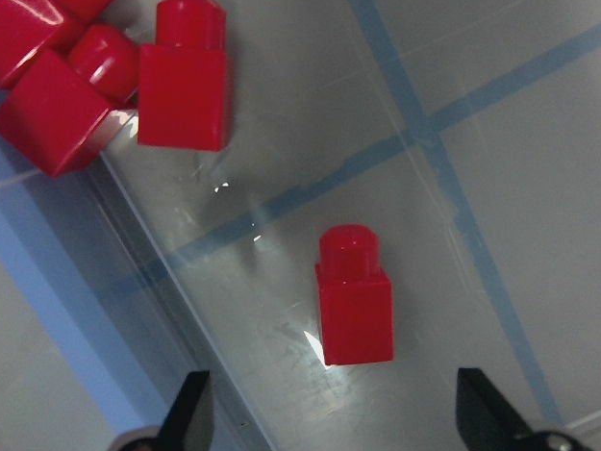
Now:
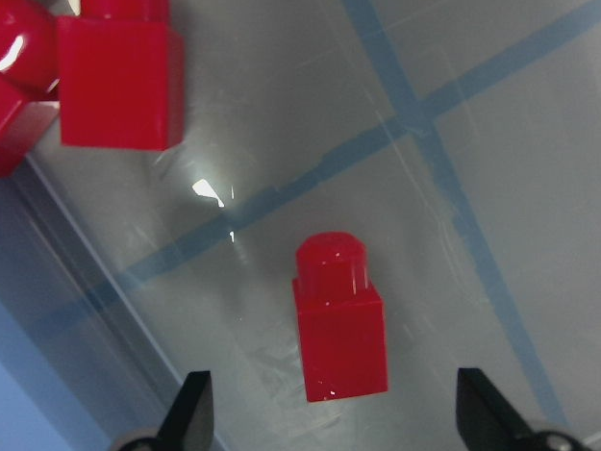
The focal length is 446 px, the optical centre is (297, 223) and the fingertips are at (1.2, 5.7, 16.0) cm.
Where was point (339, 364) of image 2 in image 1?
[352, 334]
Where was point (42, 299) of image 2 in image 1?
[109, 271]
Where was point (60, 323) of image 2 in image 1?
[121, 293]
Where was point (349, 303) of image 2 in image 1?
[363, 282]
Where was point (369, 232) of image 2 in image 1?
[381, 226]
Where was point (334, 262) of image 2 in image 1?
[351, 247]
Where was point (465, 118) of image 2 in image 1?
[468, 132]
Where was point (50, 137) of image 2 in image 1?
[120, 138]
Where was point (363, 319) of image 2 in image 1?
[375, 297]
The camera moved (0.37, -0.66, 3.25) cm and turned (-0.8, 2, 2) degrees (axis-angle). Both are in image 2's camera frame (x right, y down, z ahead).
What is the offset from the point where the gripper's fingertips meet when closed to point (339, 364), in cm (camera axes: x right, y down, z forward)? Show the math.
In image 1: (352, 334)
Lens distortion: small
Without the rotation = (352, 334) rotated by (0.8, -2, -2) degrees = (340, 325)
Shift in y = 325 − 364 = -39 px
Pixels from centre = 325 − 223 = 102 px
Depth = (focal length × move down − pixels from centre × move ahead) / shift = (446 × (-0.66) − 102 × 3.25) / (-39) = (-294.36 − 331.5) / (-39) = -625.86 / (-39) = 16.0 cm
Right of the camera = (x − centre x) × depth / focal length = (339 − 297) × 16.0 / 446 = 1.5 cm
Down from the camera = (y − centre y) × depth / focal length = (364 − 223) × 16.0 / 446 = 5.1 cm
Offset = (right, down, depth) − fingertips = (1.5, 5.1, 16.0) − (1.2, 5.7, 16.0) = (0.3, -0.6, 0.0) cm
If I closed now, would that point be between the fingertips? yes
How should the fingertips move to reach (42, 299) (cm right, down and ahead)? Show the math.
In image 1: (109, 271)
Lens distortion: small
Without the rotation = (109, 271) rotated by (0.8, -2, -2) degrees = (92, 272)
Shift in x = 92 − 42 = 50 px
Pixels from centre = 92 − 297 = -205 px
Depth = (focal length × move right − pixels from centre × move ahead) / shift = (446 × 0.37 − (-205) × 3.25) / 50 = (165.02 − (-666.25)) / 50 = 831.27 / 50 = 16.6 cm
Right of the camera = (x − centre x) × depth / focal length = (42 − 297) × 16.6 / 446 = -9.5 cm
Down from the camera = (y − centre y) × depth / focal length = (299 − 223) × 16.6 / 446 = 2.8 cm
Offset = (right, down, depth) − fingertips = (-9.5, 2.8, 16.6) − (1.2, 5.7, 16.0) = (-10.7, -2.9, 0.6) cm
If I closed now, would that point be between the fingertips? no
